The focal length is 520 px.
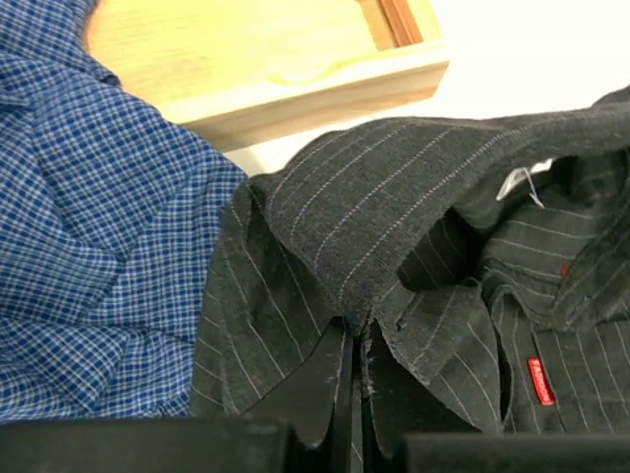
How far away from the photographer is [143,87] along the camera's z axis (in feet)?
1.241

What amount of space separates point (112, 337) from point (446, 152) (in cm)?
24.0

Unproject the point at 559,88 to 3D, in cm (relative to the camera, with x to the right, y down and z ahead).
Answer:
(19.7, -11.9, 40.7)

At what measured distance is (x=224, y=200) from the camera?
1.083ft

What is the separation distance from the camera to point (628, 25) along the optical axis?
1.413 ft

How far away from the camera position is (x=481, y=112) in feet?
1.299

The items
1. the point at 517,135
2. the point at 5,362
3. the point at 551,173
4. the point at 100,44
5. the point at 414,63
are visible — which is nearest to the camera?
the point at 517,135

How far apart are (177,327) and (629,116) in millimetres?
271

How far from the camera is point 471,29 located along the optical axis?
0.417 meters

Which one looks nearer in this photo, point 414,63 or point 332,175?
point 332,175

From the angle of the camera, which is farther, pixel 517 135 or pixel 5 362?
pixel 5 362

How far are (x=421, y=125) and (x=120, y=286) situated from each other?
22.6 centimetres

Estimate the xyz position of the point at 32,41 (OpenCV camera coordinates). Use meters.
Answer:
(-0.177, -0.122, 0.340)

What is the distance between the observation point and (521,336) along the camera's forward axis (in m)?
0.258

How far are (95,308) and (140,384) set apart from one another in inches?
2.06

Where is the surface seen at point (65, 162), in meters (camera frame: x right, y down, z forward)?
(-0.143, -0.042, 0.307)

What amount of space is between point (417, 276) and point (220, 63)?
9.02 inches

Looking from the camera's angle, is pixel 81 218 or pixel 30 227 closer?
pixel 30 227

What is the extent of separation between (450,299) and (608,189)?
0.119 metres

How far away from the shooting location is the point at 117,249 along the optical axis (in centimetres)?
32.9

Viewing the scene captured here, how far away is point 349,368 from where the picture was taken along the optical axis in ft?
0.342

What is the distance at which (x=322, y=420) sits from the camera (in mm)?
76

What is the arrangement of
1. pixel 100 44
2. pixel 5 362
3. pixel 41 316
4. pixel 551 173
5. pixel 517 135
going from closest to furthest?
pixel 517 135
pixel 5 362
pixel 551 173
pixel 41 316
pixel 100 44
